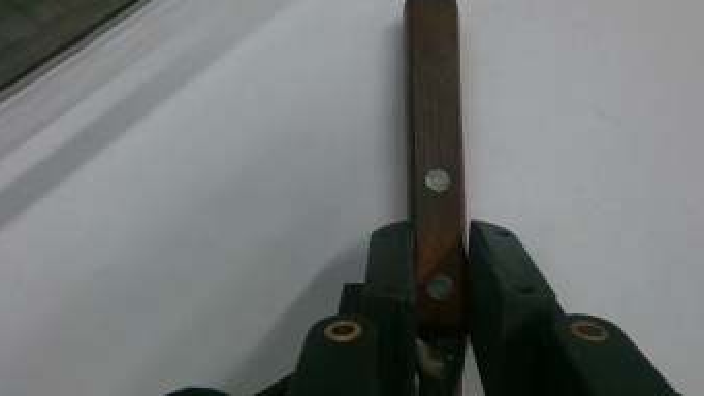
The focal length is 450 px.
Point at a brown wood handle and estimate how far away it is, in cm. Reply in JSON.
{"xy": [436, 184], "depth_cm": 9.7}
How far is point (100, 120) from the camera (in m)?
0.125
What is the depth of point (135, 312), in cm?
10.8
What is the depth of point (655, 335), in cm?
11.5
